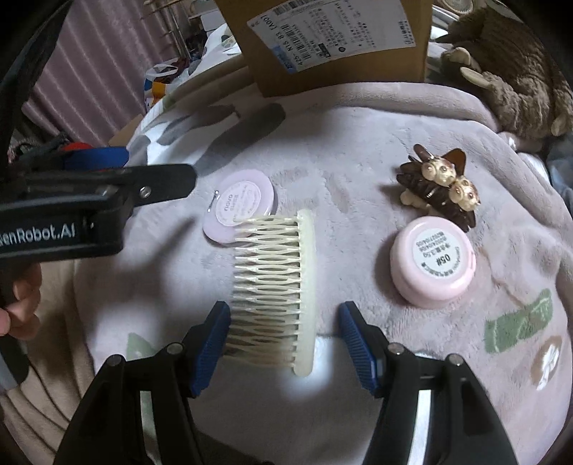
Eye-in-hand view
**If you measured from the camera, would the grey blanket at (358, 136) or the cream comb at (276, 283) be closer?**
the cream comb

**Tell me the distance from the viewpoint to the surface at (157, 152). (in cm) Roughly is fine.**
20 cm

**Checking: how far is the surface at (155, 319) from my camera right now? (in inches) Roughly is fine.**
5 in

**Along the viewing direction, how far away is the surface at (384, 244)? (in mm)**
117 mm

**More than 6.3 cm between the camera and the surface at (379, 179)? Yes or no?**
yes

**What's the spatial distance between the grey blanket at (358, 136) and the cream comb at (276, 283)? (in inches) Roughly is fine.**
5 in

